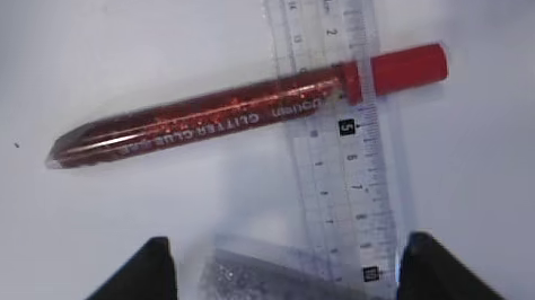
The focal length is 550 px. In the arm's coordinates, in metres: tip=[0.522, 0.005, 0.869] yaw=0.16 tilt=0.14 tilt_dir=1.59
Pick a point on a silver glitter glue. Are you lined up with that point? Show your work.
Silver glitter glue: at (294, 297)
Going straight down, the gripper lands at: (276, 144)
Error right in the picture ≈ 0.005 m
Error up in the picture ≈ -0.050 m
Picture right, in the arm's axes = (cos(yaw), sin(yaw)) = (cos(0.16), sin(0.16)) = (0.987, 0.159)
Picture up, in the arm's axes = (-sin(yaw), cos(yaw)) = (-0.159, 0.987)
Move = error right · picture right + error up · picture up = 0.005 · (0.987, 0.159) + (-0.050) · (-0.159, 0.987) = (0.013, -0.049) m
Goal = tip + move = (0.522, 0.005) + (0.013, -0.049) = (0.535, -0.044) m
Distance to move = √(0.013² + (-0.049)²) = 0.051 m
Lined up (within 0.02 m)? 0.051 ≥ 0.02, so no
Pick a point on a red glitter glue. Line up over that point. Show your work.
Red glitter glue: at (247, 107)
Going straight down, the gripper lands at: (276, 144)
Error right in the picture ≈ -0.010 m
Error up in the picture ≈ 0.016 m
Picture right, in the arm's axes = (cos(yaw), sin(yaw)) = (cos(0.16), sin(0.16)) = (0.987, 0.159)
Picture up, in the arm's axes = (-sin(yaw), cos(yaw)) = (-0.159, 0.987)
Move = error right · picture right + error up · picture up = -0.010 · (0.987, 0.159) + 0.016 · (-0.159, 0.987) = (-0.012, 0.014) m
Goal = tip + move = (0.522, 0.005) + (-0.012, 0.014) = (0.510, 0.019) m
Distance to move = √((-0.012)² + 0.014²) = 0.018 m
Lined up already (within 0.02 m)? 0.018 < 0.02, so yes
